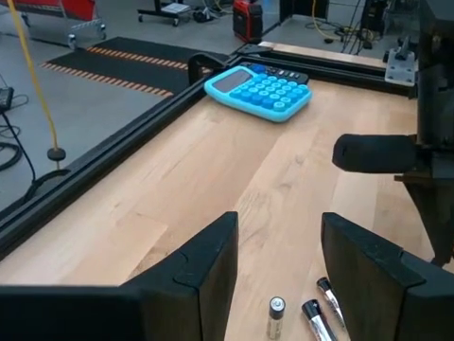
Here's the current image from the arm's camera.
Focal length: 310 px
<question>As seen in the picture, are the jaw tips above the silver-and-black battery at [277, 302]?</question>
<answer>Yes.</answer>
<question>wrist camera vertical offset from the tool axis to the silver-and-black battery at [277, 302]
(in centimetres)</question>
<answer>Shift 9.2 cm down to line up.</answer>
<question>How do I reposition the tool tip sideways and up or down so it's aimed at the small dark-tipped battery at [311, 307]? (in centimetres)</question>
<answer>3.2 cm right and 11.8 cm down to line up with the small dark-tipped battery at [311, 307].</answer>
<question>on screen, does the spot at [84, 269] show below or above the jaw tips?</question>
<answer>In the shot, the spot at [84, 269] is below the jaw tips.</answer>
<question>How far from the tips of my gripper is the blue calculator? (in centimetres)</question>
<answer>The blue calculator is 38.3 cm away.</answer>
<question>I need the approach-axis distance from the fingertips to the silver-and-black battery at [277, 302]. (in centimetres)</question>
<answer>Around 6.2 cm to go.</answer>
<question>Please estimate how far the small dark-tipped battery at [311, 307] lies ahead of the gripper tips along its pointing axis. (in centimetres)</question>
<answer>It's 8.6 cm.</answer>
